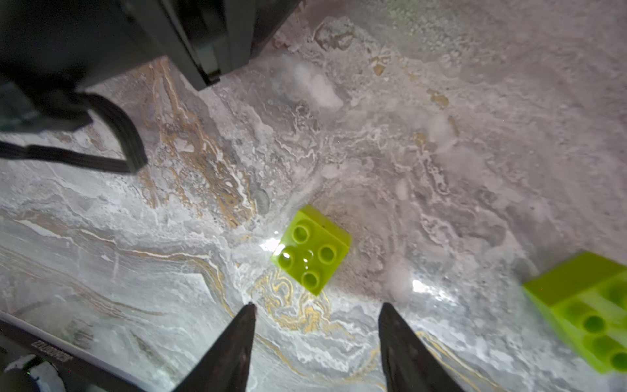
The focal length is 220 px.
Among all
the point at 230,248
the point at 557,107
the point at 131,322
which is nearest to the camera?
the point at 557,107

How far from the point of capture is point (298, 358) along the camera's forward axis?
145 millimetres

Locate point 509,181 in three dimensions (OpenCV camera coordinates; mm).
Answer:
(96, -5, 107)

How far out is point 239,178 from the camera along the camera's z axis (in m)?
0.14

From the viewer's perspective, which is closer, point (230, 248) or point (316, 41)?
point (316, 41)

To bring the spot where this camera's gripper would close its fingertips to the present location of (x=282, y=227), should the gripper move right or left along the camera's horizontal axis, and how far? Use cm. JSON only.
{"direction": "left", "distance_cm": 2.0}

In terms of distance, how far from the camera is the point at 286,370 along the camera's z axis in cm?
14.8

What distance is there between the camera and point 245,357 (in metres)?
0.09

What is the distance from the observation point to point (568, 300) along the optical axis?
0.09 metres

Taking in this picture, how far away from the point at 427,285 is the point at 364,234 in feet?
0.14

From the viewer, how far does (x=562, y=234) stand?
105 mm

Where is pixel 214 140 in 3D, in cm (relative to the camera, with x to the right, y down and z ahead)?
(-6.4, -3.1, 14.2)

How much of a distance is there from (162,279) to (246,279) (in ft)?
0.23

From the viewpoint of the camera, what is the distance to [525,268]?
0.11 m

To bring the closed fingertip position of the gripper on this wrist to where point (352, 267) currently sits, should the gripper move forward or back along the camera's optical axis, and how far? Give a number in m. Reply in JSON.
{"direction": "forward", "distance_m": 0.035}

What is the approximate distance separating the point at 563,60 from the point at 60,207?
33.8 cm

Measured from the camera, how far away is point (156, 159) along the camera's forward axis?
154mm

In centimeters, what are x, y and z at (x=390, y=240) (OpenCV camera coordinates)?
(4.3, 2.5, 12.4)

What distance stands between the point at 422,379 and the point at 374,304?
6.9 centimetres

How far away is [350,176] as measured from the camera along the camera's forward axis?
0.409ft

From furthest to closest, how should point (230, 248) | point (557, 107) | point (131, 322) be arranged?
point (131, 322) > point (230, 248) > point (557, 107)

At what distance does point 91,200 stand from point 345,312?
207mm

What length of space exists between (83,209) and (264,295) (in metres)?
0.16

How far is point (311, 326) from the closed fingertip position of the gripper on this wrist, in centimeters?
5.4

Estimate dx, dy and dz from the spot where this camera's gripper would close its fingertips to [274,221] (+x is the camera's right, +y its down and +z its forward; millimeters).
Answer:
(-25, -33, 43)

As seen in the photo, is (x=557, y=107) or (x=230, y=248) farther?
(x=230, y=248)

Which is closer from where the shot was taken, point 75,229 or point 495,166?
point 495,166
